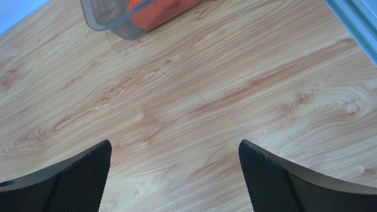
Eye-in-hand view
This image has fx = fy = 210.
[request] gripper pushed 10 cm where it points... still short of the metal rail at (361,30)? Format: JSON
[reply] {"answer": true}
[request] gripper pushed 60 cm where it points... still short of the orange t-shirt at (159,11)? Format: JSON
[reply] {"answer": false}
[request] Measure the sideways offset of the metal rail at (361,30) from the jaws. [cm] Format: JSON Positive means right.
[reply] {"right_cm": 26.3}
